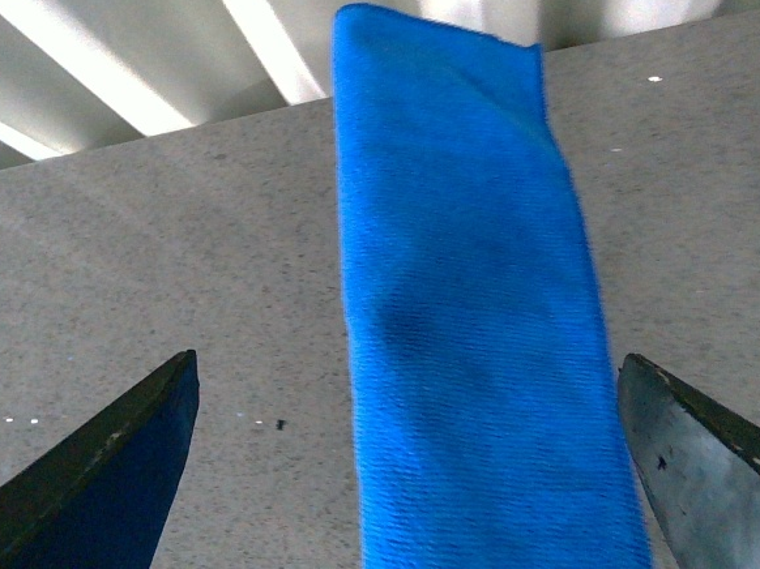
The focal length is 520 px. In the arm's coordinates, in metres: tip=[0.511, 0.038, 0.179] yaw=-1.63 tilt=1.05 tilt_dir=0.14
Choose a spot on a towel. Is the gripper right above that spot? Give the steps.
Towel: at (491, 448)
Going straight down, the gripper lands at: (471, 454)
Gap right in the picture: about 0.008 m
Gap up in the picture: about 0.002 m
Picture right, in the arm's axes = (cos(yaw), sin(yaw)) = (cos(-1.63), sin(-1.63)) = (-0.059, -0.998)
Picture up, in the arm's axes = (-sin(yaw), cos(yaw)) = (0.998, -0.059)
Move = gap right * picture right + gap up * picture up = 0.008 * (-0.059, -0.998) + 0.002 * (0.998, -0.059) = (0.002, -0.008) m
Goal = tip + move = (0.511, 0.038) + (0.002, -0.008) = (0.513, 0.030) m
Distance to move = sqrt(0.002^2 + (-0.008)^2) = 0.008 m
Lined up (within 0.02 m)? 0.008 < 0.02, so yes
